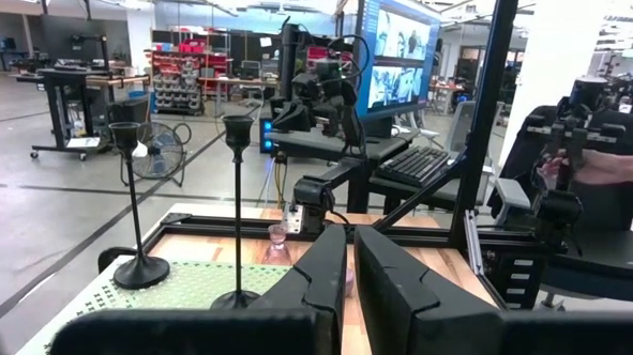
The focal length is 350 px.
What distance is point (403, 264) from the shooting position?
0.249 feet

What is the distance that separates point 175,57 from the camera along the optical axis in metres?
4.09

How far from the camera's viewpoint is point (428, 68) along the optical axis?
4.342ft

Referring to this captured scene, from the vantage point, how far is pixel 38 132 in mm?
3629

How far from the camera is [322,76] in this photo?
69.8 cm

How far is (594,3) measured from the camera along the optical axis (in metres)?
2.35

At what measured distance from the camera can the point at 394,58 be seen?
107.8 centimetres

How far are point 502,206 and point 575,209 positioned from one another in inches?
18.86

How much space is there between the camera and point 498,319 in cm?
3.6

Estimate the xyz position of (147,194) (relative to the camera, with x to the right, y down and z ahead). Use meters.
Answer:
(-1.265, 0.124, 2.589)

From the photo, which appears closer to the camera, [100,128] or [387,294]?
[387,294]

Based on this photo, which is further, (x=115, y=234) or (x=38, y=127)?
(x=38, y=127)

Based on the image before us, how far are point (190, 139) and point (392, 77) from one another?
9.969 ft

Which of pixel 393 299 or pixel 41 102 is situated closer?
pixel 393 299

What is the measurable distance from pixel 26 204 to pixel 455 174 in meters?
2.83

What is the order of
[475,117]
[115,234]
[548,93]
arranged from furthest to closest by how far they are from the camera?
[548,93] > [115,234] > [475,117]

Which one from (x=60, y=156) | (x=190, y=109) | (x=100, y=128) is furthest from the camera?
(x=190, y=109)

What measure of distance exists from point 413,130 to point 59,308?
1.75m

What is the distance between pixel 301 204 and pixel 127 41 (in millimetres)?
4340

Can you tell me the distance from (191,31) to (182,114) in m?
1.00

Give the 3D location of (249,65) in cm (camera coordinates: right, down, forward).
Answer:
(-83.0, -137.6, 426.8)

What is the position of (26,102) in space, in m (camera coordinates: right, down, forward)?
(-3.675, -0.956, 4.367)

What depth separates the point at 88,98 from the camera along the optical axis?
10.920 ft
